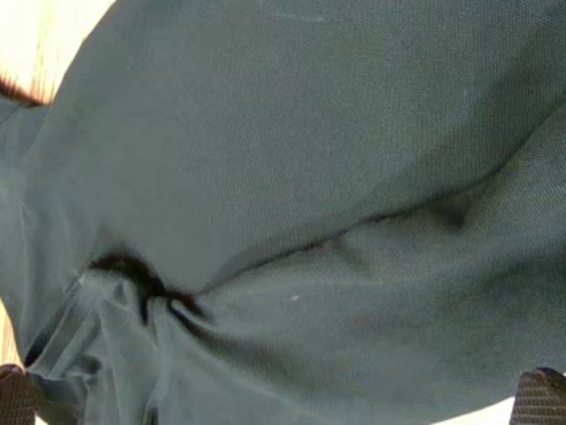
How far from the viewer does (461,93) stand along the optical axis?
0.19 metres

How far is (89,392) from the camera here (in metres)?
0.42

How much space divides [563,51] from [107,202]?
0.26m

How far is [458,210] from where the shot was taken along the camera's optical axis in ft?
0.69

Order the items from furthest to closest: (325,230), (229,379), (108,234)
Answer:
(108,234) → (229,379) → (325,230)

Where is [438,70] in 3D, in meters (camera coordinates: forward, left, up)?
(0.193, -0.058, 0.053)

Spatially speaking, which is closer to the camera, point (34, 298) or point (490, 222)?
point (490, 222)

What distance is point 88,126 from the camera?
30.9 cm

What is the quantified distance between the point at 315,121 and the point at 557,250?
0.359 feet

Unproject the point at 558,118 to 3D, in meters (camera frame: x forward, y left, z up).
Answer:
(0.178, -0.095, 0.032)

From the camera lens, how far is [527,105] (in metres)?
0.18

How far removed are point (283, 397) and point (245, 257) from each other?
8.1 cm

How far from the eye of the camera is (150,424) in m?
0.37

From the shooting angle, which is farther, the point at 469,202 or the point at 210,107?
the point at 210,107

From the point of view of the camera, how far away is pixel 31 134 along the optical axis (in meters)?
0.34

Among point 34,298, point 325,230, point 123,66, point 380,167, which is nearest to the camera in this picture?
point 380,167

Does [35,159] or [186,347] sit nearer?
[186,347]

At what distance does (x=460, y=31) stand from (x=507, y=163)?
0.05 meters

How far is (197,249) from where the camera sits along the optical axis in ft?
0.98

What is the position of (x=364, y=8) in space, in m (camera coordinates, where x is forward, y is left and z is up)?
(0.198, -0.032, 0.079)

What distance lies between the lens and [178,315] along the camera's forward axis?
0.32 m

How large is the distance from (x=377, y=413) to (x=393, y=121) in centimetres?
14.8

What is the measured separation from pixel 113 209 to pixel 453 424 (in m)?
0.23
